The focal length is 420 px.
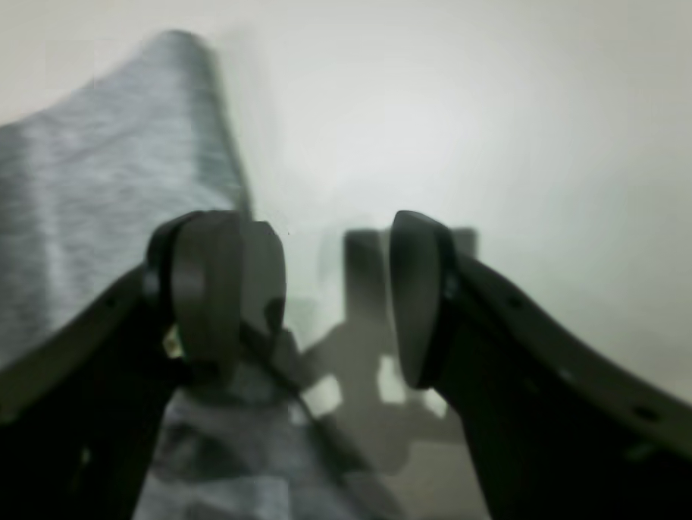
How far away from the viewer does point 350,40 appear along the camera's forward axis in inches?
4.94

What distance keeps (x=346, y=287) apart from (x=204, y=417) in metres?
0.066

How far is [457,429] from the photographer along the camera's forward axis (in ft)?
0.443

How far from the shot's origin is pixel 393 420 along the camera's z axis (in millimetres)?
136

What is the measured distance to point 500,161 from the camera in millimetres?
123

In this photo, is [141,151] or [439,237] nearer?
[439,237]

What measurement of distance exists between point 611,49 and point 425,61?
0.049 m

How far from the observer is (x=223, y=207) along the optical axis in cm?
13.5

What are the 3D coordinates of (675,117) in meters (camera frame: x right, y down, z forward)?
(0.089, -0.038, 0.113)

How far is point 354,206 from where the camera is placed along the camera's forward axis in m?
0.132

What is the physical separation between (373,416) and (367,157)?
0.084 metres

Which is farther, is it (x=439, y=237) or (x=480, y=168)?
(x=480, y=168)

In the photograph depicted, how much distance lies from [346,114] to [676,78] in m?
0.090

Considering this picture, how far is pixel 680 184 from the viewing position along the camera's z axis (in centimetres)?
11.5

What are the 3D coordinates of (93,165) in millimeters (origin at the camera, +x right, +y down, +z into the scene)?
(-86, -32, 139)

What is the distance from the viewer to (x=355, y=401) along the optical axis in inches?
5.38

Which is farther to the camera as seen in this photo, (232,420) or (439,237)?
(232,420)
